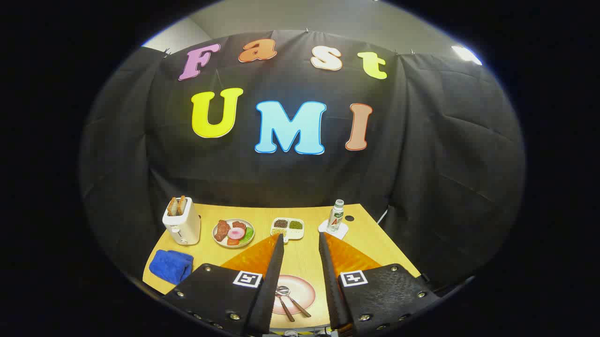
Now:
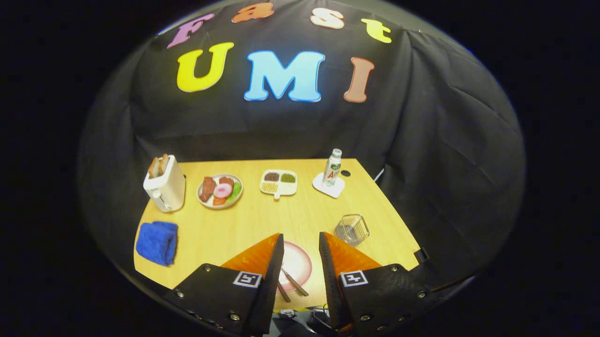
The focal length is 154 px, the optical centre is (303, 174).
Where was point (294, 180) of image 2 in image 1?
[301, 227]
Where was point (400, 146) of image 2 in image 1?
[401, 186]
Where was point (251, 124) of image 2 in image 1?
[261, 174]
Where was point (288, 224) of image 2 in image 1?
[295, 264]
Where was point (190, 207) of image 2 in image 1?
[205, 243]
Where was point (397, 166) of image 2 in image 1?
[399, 206]
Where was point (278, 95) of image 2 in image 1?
[286, 148]
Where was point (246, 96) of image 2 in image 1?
[257, 149]
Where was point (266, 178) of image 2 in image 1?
[276, 224]
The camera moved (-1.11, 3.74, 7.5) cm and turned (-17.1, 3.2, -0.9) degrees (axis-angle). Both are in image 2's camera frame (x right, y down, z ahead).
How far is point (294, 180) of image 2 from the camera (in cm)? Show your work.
Match in image 1: (301, 227)
Lens distortion: too large to triangulate
Depth by eye ≈ 70.6 cm
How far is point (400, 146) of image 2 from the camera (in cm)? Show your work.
Match in image 1: (401, 186)
Lens distortion: too large to triangulate
Depth by eye ≈ 83.7 cm
